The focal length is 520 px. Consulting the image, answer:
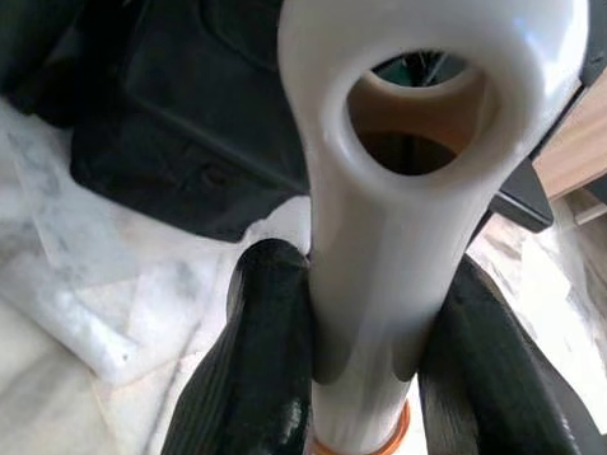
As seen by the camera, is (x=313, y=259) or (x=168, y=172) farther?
(x=168, y=172)

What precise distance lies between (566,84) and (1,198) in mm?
884

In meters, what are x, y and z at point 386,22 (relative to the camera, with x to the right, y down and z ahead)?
(0.010, -0.025, 0.062)

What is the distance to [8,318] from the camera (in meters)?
0.723

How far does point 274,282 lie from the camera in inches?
3.32

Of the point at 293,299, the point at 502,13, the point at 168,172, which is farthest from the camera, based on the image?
the point at 168,172

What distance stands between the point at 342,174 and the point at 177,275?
2.944ft

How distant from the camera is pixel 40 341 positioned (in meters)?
0.737

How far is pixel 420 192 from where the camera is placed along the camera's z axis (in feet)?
0.196

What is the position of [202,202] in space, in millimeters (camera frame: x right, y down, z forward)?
(-174, -43, 906)

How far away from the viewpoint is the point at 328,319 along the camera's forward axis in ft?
0.256

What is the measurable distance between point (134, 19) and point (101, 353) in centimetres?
51.4

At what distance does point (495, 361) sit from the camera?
0.207ft

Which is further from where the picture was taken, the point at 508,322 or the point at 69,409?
the point at 69,409

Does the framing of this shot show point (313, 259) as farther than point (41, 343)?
No

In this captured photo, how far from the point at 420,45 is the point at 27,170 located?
35.67 inches

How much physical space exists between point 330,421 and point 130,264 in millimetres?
831

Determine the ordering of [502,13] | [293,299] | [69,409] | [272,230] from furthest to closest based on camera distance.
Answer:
[272,230] → [69,409] → [293,299] → [502,13]

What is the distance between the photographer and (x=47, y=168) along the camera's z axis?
86.3 cm

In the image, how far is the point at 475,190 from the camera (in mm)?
60

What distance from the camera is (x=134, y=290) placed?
0.860 m

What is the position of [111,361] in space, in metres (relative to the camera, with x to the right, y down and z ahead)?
(-0.281, 0.197, 0.750)

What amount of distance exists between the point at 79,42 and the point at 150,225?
0.342 metres
